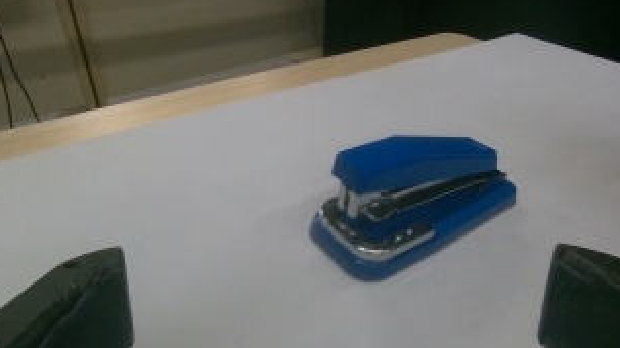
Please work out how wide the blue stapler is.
approximately 0.068 m
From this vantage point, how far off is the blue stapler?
approximately 0.248 m
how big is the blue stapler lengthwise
approximately 0.117 m
